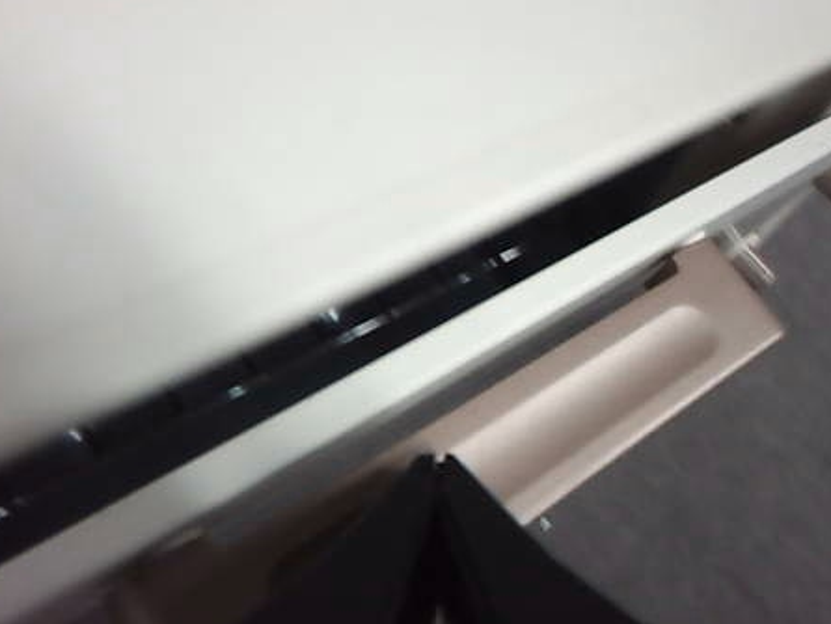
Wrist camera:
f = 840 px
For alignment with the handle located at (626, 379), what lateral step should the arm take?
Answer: Right by 3.5 cm.
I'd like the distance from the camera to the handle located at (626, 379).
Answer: 15.8 cm.
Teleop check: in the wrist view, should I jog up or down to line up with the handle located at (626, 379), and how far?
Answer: Up by 0.4 cm.
